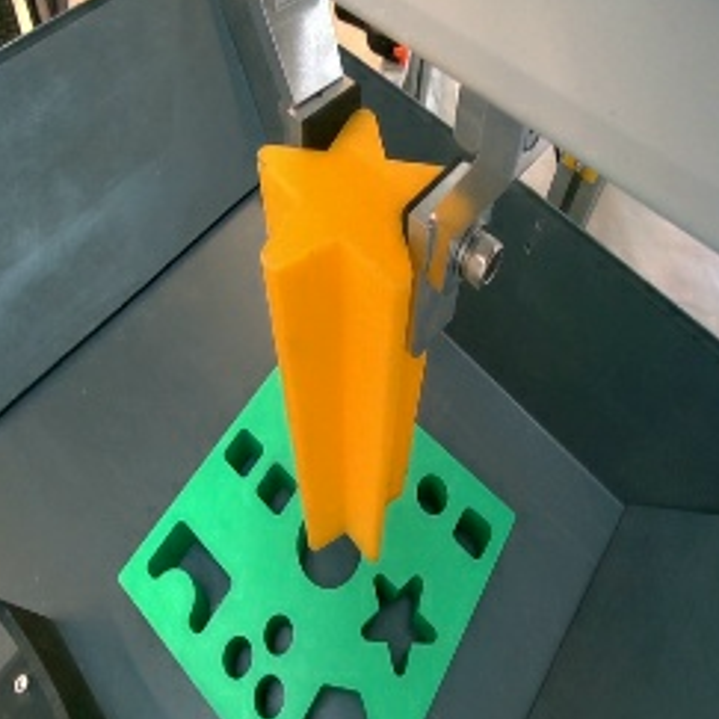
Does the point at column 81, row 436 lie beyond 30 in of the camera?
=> Nope.
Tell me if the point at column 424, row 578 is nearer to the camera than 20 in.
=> Yep.
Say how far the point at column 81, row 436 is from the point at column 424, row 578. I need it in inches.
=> About 13.6 in.
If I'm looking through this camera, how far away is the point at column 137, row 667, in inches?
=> About 14.7 in.
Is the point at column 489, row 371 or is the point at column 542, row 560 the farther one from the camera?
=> The point at column 489, row 371.
